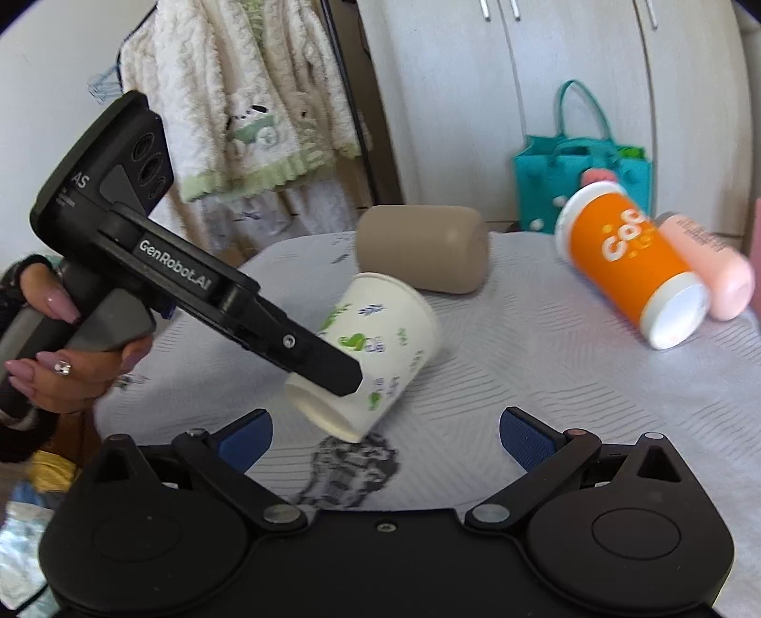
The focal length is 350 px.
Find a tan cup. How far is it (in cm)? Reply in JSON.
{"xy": [429, 247], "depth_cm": 27.6}
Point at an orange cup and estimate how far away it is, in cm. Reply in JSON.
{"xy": [603, 232], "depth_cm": 22.7}
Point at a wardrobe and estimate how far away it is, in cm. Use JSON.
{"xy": [471, 76], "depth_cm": 67.7}
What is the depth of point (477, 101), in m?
0.715
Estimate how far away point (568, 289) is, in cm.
27.7
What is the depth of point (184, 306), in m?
0.114
